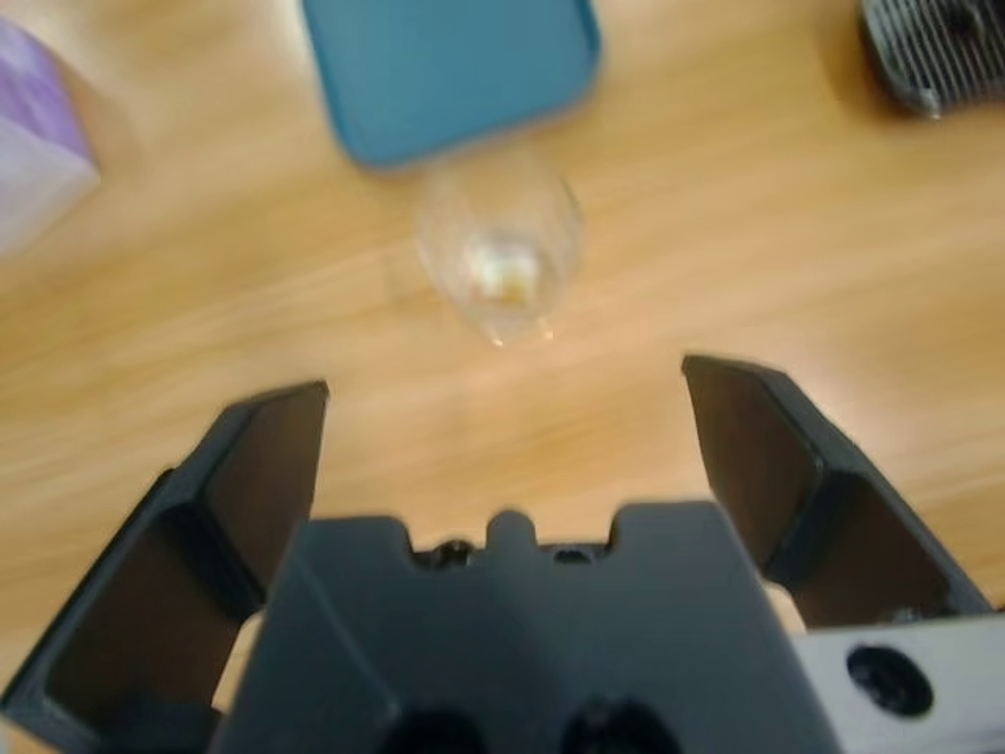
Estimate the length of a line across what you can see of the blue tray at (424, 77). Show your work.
True size ~ 16.7 cm
Opposite edges: (322, 84), (589, 84)
Size in pixels = 589 - 322 = 267 px
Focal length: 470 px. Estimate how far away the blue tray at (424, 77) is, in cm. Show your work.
Depth = focal length * true size / size in pixels = 470 * 16.7 / 267 = 29.4 cm
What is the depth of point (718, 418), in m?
0.11
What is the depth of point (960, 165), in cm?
25.4
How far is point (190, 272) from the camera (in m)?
0.31
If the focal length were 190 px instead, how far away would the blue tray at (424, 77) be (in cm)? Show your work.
Depth = focal length * true size / size in pixels = 190 * 16.7 / 267 = 11.9 cm
